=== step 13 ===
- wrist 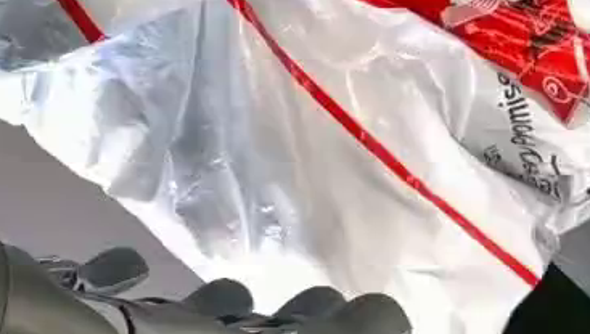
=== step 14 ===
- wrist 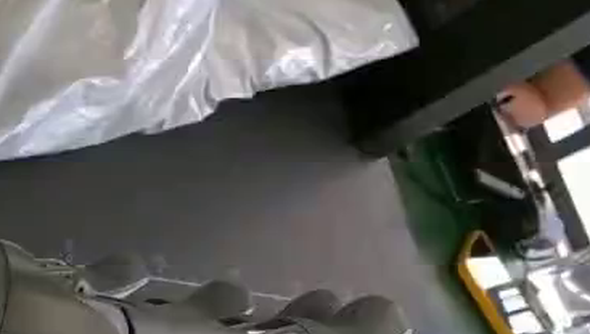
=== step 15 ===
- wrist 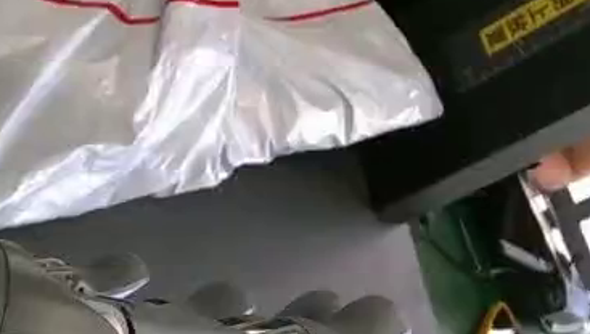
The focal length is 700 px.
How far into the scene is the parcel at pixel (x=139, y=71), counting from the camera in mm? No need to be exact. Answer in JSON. {"result_mm": 277}
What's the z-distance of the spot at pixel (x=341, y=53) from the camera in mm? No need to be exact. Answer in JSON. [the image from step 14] {"result_mm": 445}
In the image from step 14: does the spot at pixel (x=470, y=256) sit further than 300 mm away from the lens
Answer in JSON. {"result": true}
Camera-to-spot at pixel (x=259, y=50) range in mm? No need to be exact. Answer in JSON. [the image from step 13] {"result_mm": 218}
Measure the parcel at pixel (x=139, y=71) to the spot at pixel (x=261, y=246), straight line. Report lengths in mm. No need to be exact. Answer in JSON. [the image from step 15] {"result_mm": 165}
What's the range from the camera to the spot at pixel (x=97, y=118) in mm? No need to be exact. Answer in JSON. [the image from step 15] {"result_mm": 258}
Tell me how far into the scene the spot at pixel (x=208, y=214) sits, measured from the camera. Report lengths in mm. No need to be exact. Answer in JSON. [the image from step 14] {"result_mm": 387}
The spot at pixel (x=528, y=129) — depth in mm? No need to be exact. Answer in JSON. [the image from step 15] {"result_mm": 476}
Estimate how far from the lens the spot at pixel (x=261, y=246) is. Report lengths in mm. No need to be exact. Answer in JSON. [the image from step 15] {"result_mm": 412}
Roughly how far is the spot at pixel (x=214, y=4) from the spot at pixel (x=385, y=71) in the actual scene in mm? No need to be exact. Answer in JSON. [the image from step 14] {"result_mm": 249}
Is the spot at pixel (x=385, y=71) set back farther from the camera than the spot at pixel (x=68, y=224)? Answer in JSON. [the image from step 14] {"result": true}
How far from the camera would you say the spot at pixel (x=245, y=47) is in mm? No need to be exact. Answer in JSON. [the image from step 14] {"result_mm": 386}
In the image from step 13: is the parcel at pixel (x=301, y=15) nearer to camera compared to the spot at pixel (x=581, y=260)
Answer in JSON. {"result": true}
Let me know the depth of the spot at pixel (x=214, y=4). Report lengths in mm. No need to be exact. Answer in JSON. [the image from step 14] {"result_mm": 335}
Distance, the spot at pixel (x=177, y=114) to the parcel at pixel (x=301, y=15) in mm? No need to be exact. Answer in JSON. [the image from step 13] {"result_mm": 51}
